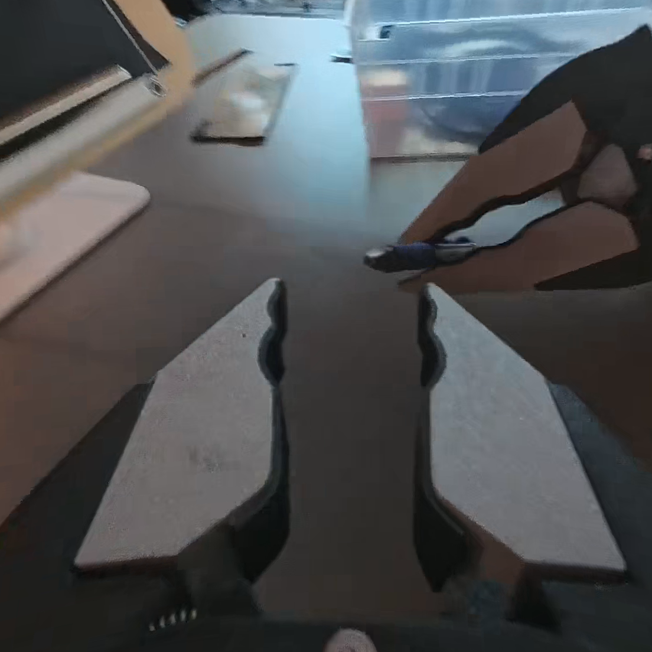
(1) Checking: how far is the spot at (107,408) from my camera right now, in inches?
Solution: 9.9
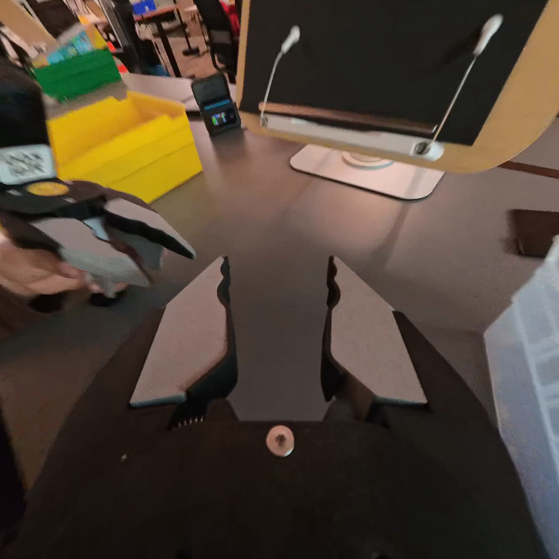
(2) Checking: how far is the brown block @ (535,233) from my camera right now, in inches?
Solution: 9.8
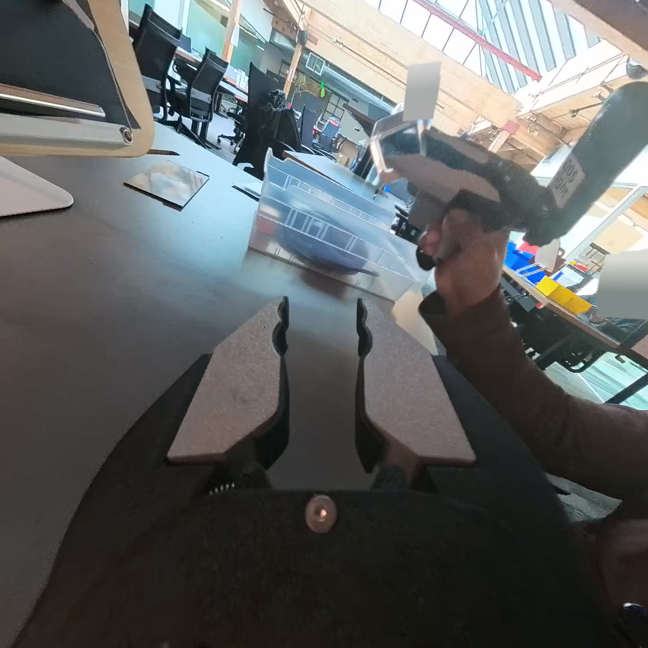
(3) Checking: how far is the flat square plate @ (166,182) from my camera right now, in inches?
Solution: 16.7
